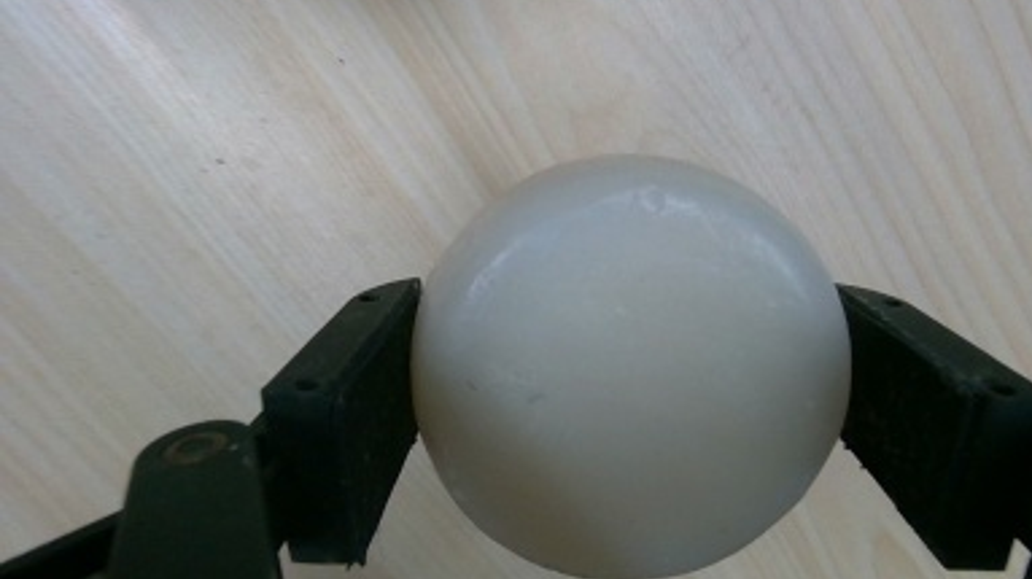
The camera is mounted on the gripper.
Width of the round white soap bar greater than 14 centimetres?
No
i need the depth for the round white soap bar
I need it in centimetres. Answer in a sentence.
Its depth is about 7.8 centimetres.
